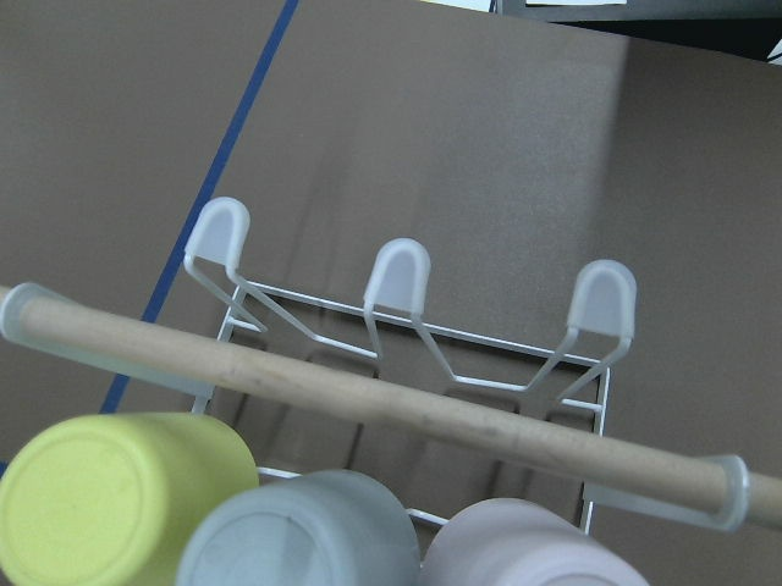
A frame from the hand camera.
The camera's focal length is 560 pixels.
the dowel length (millimetres): 213
the dowel_width (millimetres): 12
